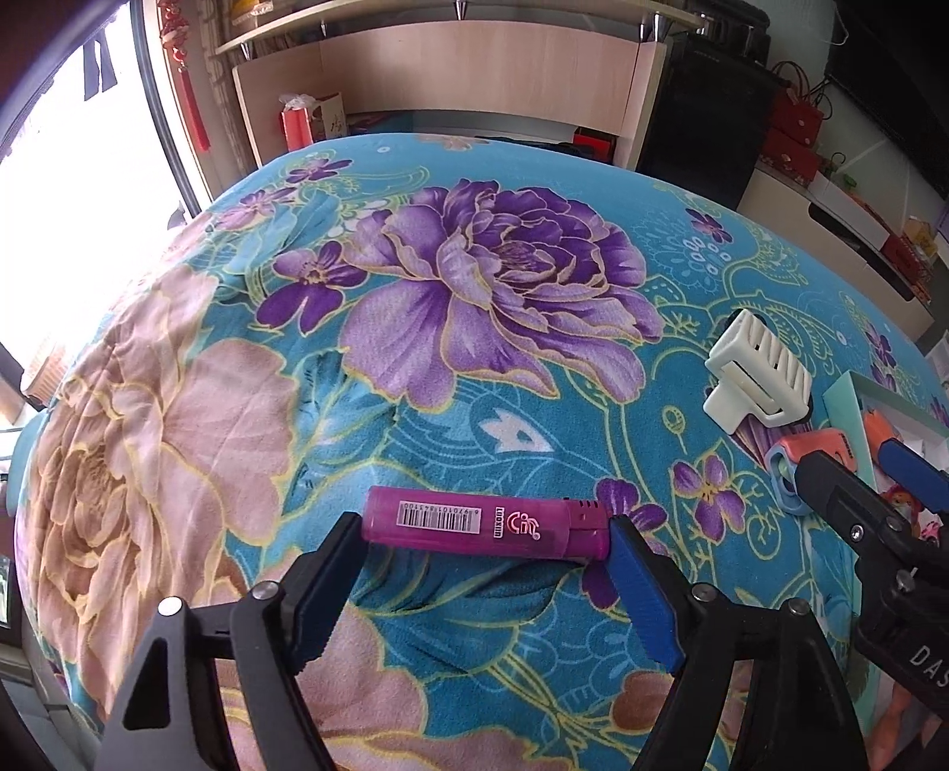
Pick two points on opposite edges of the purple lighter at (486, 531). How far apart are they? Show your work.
Actual span ≈ 1.9 cm
Endpoints: (485, 555), (488, 495)
Span in pixels = √((488 - 485)² + (555 - 495)²) = 60 px
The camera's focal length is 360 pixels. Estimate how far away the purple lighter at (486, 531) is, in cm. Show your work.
Distance = focal length · actual span / span in pixels = 360 · 1.9 / 60 = 11.4 cm
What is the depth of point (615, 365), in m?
0.165
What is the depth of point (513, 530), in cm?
10.6
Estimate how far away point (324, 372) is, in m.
0.157
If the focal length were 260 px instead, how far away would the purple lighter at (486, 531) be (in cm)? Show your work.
Distance = focal length · actual span / span in pixels = 260 · 1.9 / 60 = 8.2 cm
